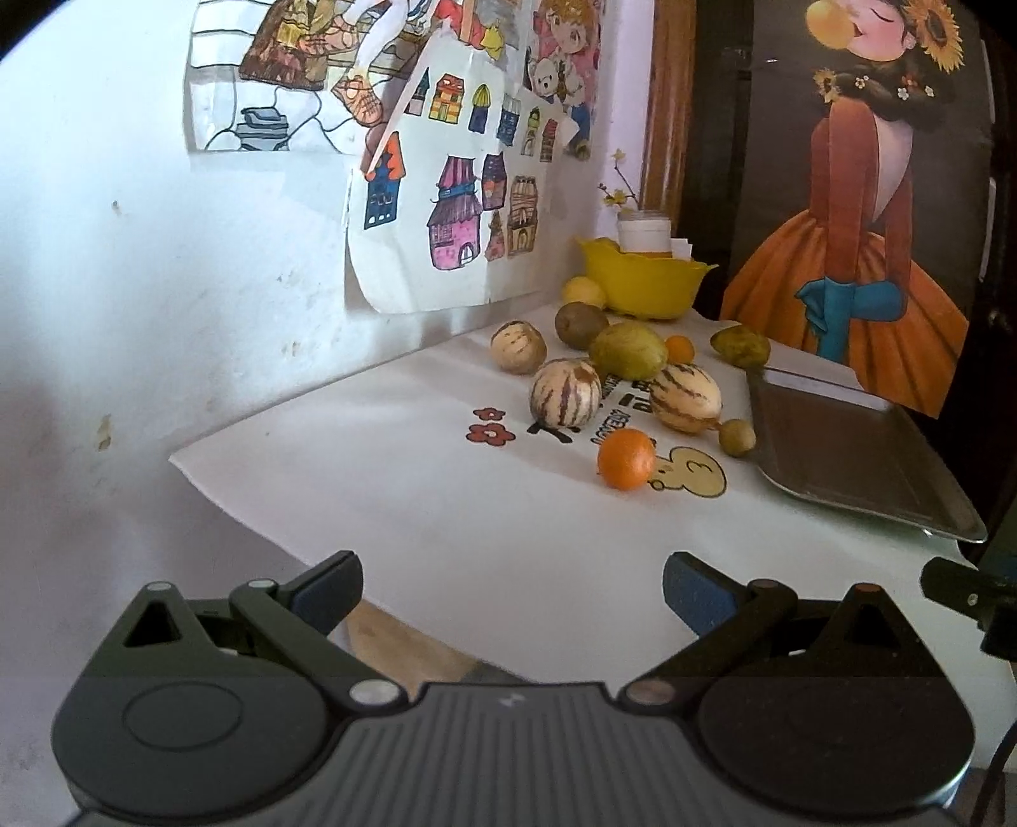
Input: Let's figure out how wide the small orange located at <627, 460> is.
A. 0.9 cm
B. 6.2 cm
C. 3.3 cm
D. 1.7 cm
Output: C
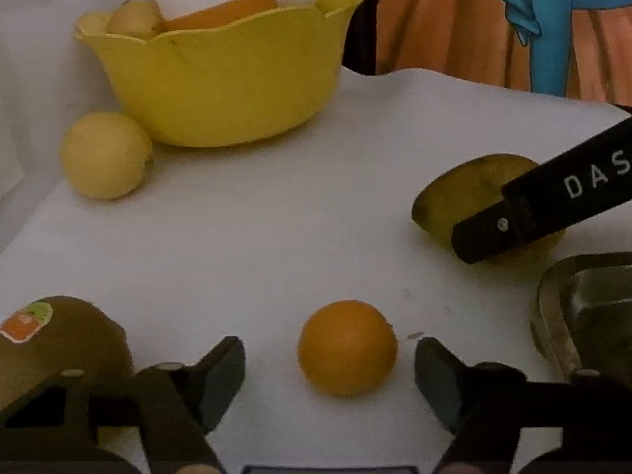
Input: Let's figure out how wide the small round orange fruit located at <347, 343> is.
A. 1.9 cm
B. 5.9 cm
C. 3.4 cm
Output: C
